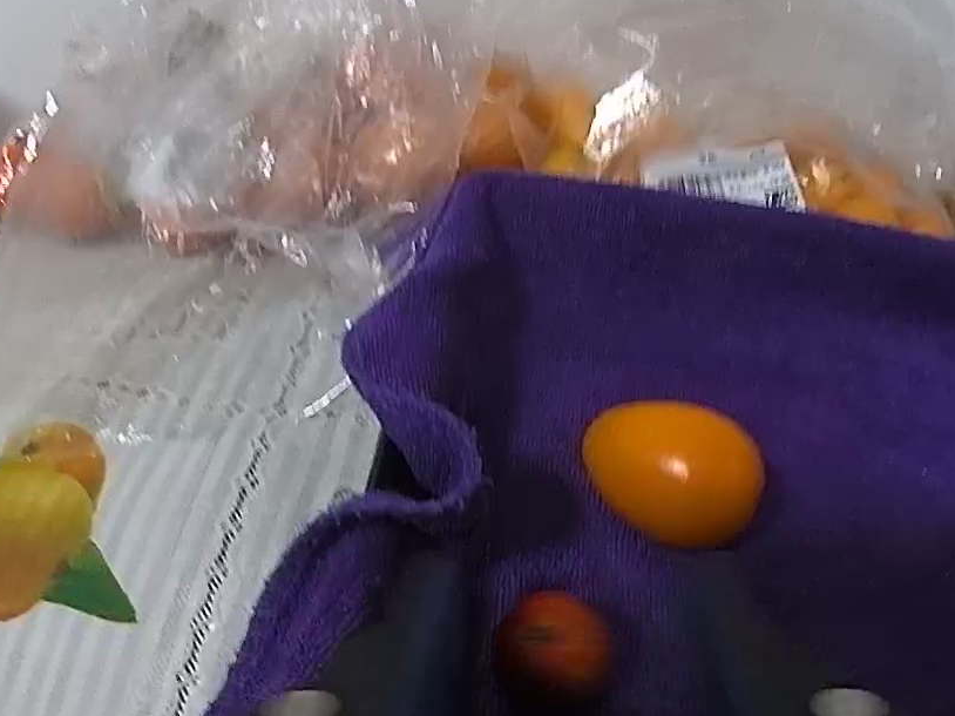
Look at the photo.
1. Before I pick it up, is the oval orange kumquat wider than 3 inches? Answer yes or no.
no
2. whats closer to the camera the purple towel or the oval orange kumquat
oval orange kumquat
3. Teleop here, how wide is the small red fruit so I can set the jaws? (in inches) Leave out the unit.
0.9
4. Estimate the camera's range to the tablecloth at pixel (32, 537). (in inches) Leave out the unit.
5.8
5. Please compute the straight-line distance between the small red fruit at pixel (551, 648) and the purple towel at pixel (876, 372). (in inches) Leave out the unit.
5.8
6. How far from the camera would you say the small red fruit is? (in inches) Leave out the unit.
5.0
